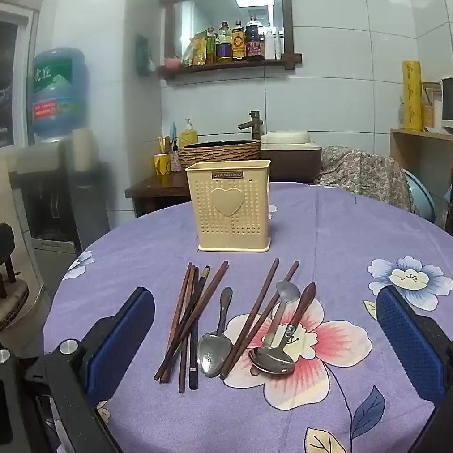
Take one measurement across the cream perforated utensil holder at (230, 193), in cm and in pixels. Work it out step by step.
True span ≈ 13.2 cm
Edge pixels: (193, 206), (267, 206)
Span in the image = 267 - 193 = 74 px
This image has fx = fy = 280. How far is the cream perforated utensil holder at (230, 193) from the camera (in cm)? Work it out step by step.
Distance from the camera = focal length × true span / span in the image = 280 × 13.2 / 74 = 49.9 cm
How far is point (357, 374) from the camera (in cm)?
22.4
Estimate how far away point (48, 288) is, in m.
1.011
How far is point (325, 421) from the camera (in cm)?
17.8
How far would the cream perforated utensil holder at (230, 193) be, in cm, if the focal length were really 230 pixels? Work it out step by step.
Distance from the camera = focal length × true span / span in the image = 230 × 13.2 / 74 = 41.0 cm
